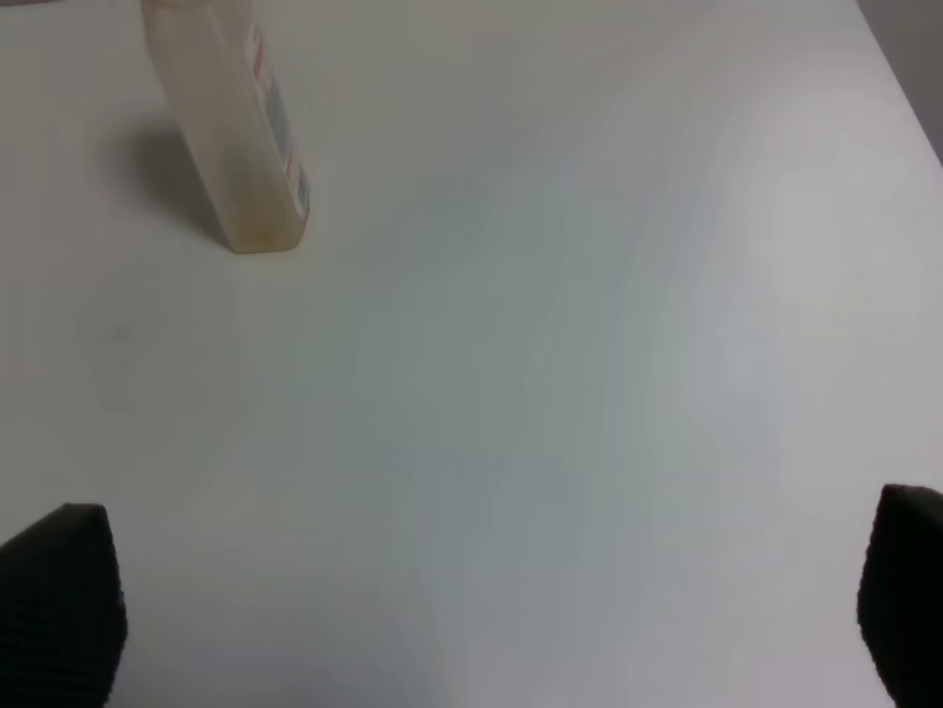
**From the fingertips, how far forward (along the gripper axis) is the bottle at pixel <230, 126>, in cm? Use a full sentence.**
In the gripper's forward direction, the gap from the tips to the bottle at pixel <230, 126> measures 34.9 centimetres.

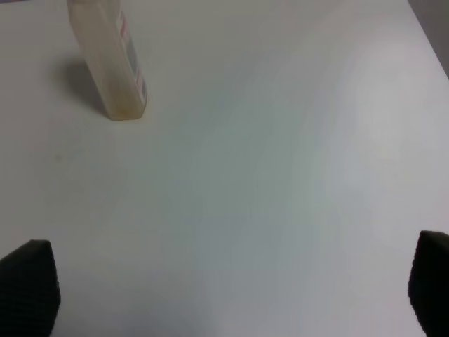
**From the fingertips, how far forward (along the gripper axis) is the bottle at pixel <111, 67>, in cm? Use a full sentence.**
In the gripper's forward direction, the gap from the tips to the bottle at pixel <111, 67> measures 35.5 centimetres.

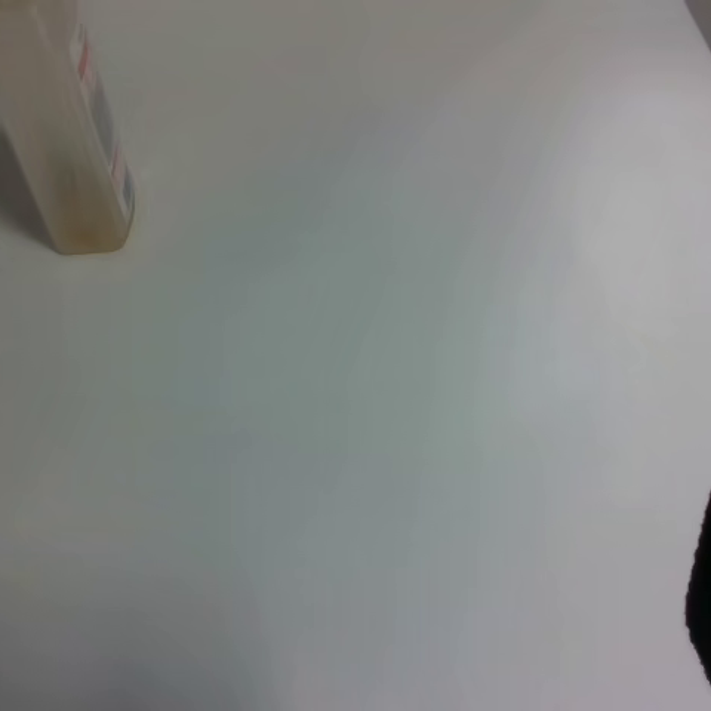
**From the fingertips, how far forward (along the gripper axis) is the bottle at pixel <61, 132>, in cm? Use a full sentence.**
In the gripper's forward direction, the gap from the tips to the bottle at pixel <61, 132> measures 35.2 centimetres.

